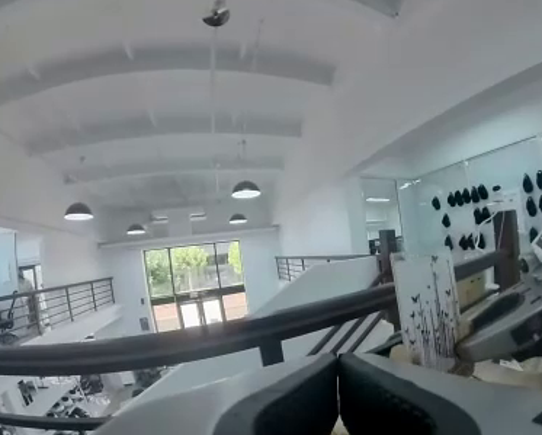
Estimate depth: the spot at pixel (x=426, y=184). Use feet. Leave out the unit.

11.4

Determine whether the spot at pixel (x=249, y=69) or the card seen at (x=427, y=304) is closer to the camera.

card seen at (x=427, y=304)

Tell me the distance from the camera to the spot at pixel (x=201, y=165). Use feet. Leave out the unit.

17.7

What's the distance to the spot at pixel (x=282, y=74) from the camera position, in feet? Leave out the unit.

9.7

Estimate how far from the lens the spot at pixel (x=366, y=335) is. Use feet. Leave out the unit.

6.6

